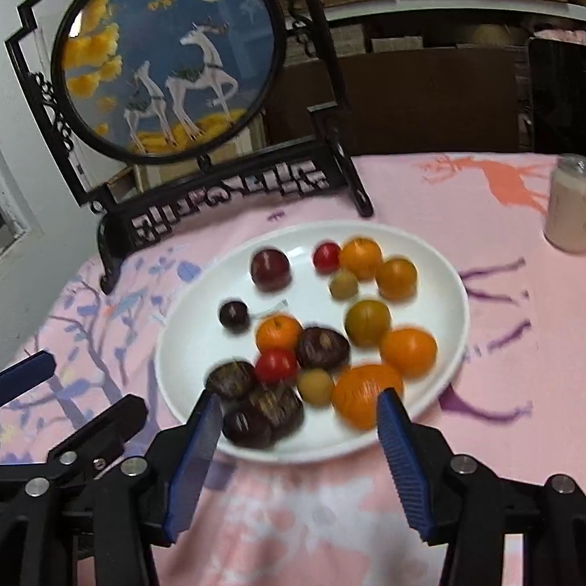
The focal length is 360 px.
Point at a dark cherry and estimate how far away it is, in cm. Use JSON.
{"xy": [272, 275], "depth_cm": 33.4}
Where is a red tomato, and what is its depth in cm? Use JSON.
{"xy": [275, 366], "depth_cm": 24.4}
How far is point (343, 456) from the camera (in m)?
0.220
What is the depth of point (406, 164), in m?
0.510
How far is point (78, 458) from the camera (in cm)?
10.3
